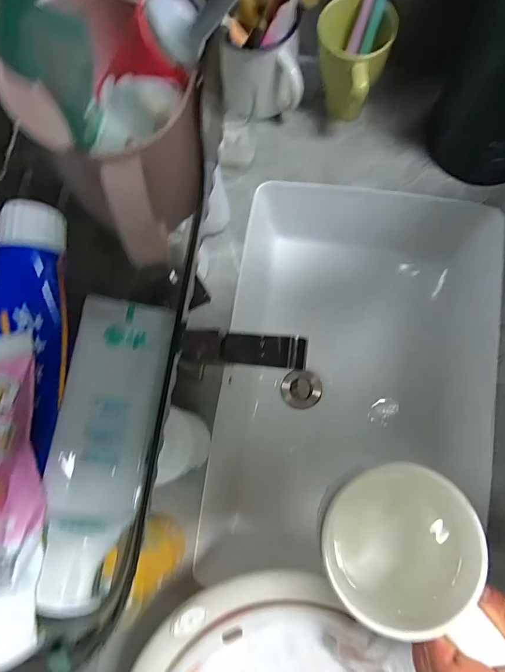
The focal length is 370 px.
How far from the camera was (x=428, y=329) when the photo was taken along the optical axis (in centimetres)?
54.4

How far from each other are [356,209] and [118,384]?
1.412ft

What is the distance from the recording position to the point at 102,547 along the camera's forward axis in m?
0.154

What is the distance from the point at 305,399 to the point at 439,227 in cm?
29.9

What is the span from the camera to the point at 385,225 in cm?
51.7

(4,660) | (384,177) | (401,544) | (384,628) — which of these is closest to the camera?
(4,660)

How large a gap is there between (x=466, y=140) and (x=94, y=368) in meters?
0.570

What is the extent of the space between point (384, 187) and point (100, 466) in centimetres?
48.6

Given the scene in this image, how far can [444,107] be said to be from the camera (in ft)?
1.635

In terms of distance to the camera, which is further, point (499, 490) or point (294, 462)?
point (294, 462)

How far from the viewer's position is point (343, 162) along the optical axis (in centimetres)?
52.0

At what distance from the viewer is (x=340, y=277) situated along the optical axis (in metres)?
0.551

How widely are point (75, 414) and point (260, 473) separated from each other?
0.392 metres

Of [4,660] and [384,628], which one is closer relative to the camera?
[4,660]

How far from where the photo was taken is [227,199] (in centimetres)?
50.2

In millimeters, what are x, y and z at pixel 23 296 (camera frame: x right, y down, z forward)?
(-102, -16, 182)

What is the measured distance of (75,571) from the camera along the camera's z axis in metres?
0.147

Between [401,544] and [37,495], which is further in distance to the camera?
[401,544]

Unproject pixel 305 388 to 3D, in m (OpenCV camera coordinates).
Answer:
(0.082, 0.081, 0.555)

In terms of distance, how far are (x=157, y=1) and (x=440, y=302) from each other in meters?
0.503

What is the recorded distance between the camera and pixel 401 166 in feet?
1.671

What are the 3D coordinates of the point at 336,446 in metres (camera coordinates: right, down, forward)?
(0.126, 0.165, 0.532)

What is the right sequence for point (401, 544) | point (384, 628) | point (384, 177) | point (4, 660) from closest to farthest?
point (4, 660) → point (384, 628) → point (401, 544) → point (384, 177)
